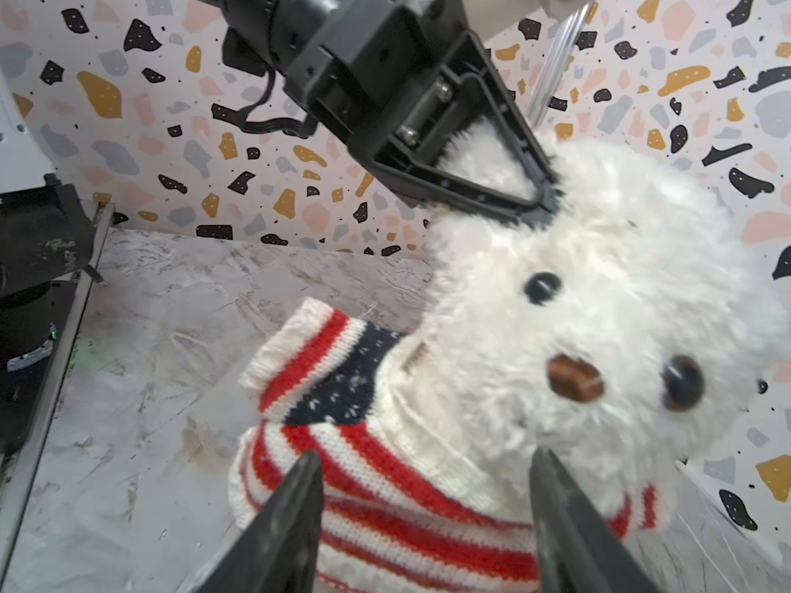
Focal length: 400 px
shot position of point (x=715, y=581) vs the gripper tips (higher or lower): lower
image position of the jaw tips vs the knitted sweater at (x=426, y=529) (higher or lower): higher
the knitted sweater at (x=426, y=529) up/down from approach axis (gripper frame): 2 in down
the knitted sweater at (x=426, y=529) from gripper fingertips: 2 in
